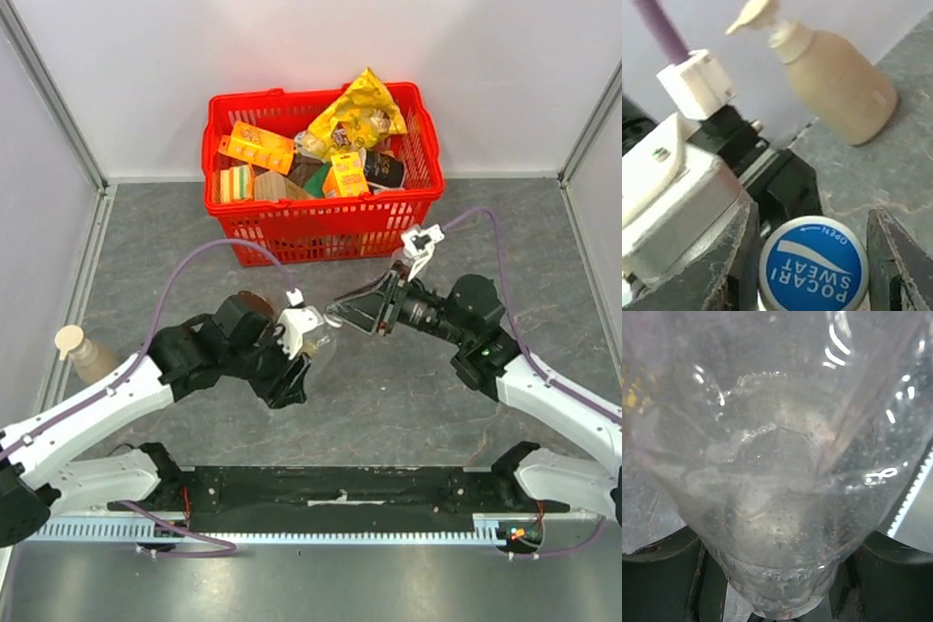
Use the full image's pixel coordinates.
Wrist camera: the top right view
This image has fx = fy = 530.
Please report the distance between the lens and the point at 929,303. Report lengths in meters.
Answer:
0.079 meters
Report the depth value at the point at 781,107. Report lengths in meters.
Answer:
0.815 meters
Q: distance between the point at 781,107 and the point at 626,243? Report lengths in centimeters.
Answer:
66.7 centimeters
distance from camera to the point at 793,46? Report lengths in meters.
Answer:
0.559 meters
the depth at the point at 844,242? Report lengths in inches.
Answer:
4.6 inches
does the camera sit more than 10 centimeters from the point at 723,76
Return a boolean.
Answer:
true
